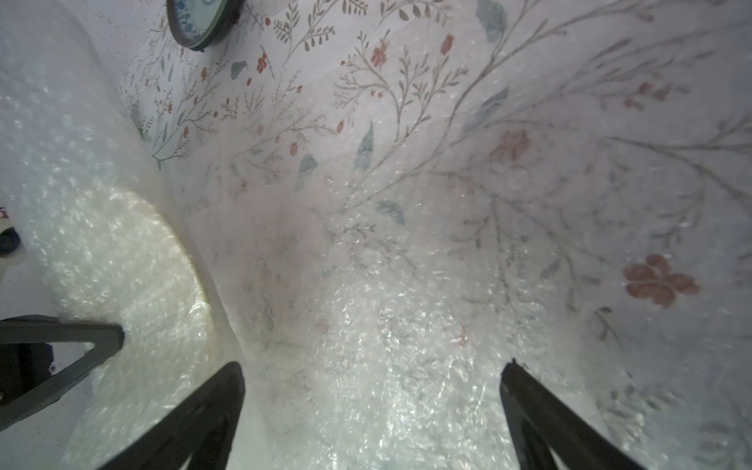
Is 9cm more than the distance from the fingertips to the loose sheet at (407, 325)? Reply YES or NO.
YES
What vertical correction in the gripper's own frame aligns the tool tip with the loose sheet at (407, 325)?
down by 3.1cm
